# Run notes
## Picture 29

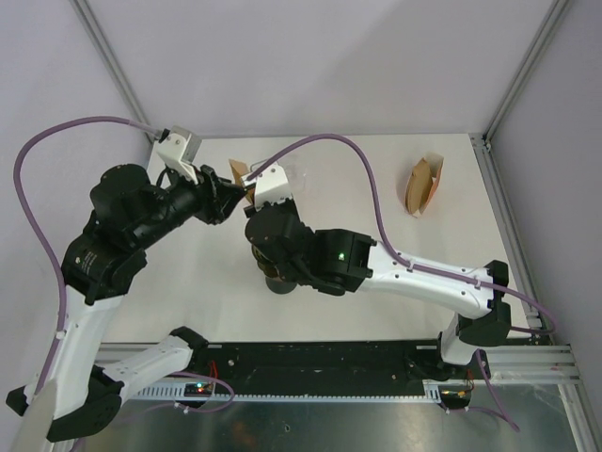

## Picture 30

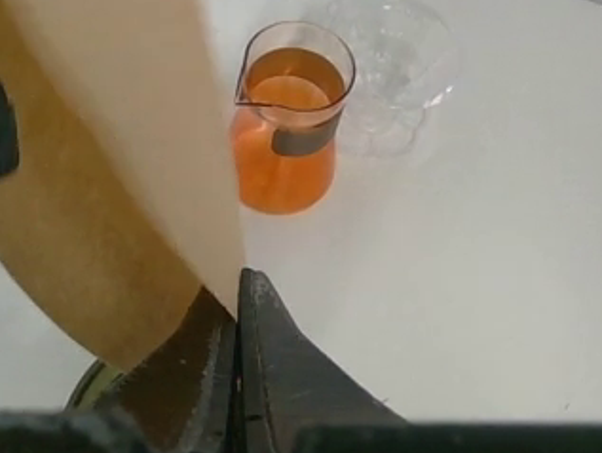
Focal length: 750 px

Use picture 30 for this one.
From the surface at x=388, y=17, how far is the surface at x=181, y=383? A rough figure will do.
0.62 metres.
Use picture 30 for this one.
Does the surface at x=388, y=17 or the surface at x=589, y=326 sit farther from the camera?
The surface at x=388, y=17.
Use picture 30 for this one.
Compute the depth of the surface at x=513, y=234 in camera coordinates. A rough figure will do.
0.59 metres.
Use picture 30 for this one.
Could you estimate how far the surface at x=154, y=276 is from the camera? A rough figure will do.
0.14 metres.
